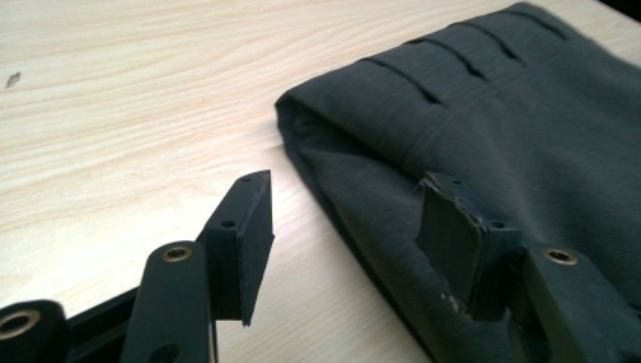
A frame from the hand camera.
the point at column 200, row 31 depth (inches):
11
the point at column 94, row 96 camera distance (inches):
9
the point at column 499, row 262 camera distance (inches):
3
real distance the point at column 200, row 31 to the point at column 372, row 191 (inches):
8
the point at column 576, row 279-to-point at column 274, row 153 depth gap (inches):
6
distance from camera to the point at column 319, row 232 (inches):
7
